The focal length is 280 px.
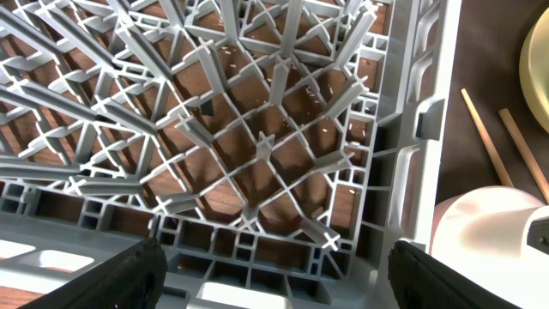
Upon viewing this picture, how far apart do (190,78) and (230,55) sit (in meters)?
0.045

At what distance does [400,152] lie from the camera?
21.1 cm

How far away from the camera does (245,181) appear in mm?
260

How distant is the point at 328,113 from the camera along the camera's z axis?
0.253 metres

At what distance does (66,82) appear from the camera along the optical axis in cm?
24.1

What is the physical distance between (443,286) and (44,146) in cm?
30.6

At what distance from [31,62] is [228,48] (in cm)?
18.1

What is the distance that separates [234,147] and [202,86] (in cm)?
6.7

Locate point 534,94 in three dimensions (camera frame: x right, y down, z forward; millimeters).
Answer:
(253, -59, 270)

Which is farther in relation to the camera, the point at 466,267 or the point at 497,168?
the point at 497,168

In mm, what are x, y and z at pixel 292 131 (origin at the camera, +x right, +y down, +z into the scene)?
(15, -22, 267)

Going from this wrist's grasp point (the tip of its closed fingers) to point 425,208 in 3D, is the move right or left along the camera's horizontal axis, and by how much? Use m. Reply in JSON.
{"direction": "right", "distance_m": 0.093}

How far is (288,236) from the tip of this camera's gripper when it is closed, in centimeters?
15.8

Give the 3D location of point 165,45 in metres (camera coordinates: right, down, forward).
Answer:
(-0.107, -0.105, 0.267)

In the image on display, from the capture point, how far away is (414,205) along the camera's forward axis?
177 mm

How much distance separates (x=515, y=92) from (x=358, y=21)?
211 mm

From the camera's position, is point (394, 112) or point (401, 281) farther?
point (394, 112)

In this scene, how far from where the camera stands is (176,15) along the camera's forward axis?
24.6 centimetres

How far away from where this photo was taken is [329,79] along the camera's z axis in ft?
0.910

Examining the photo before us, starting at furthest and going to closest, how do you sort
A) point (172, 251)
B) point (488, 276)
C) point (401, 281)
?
point (172, 251) → point (488, 276) → point (401, 281)

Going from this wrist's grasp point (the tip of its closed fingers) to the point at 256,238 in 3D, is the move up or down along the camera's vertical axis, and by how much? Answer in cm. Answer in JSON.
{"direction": "down", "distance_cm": 4.0}

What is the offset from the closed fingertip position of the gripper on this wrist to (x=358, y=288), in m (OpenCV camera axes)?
(0.067, 0.073, 0.126)

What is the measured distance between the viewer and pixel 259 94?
0.887 ft

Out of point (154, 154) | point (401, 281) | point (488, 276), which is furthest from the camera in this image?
point (154, 154)

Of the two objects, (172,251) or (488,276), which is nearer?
(488,276)

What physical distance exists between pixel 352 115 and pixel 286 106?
0.063m

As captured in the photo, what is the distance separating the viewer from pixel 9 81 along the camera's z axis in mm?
247
